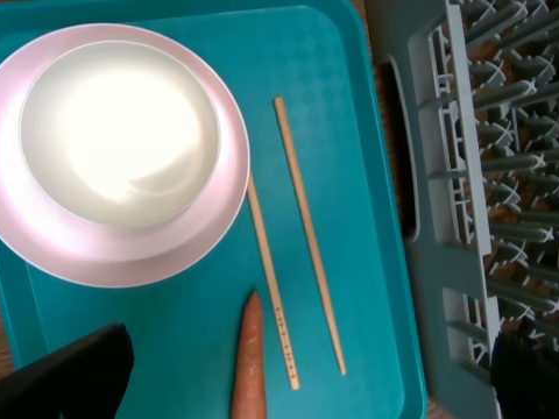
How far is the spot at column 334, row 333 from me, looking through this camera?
Somewhere near 0.320 metres.
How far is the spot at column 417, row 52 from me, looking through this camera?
Somewhere near 0.265 metres.
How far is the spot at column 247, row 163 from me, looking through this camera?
Somewhere near 0.288 metres.
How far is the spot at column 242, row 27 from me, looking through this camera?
Somewhere near 0.304 metres.
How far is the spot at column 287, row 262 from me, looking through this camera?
Somewhere near 0.314 metres.
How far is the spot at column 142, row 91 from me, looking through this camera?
Somewhere near 0.294 metres.
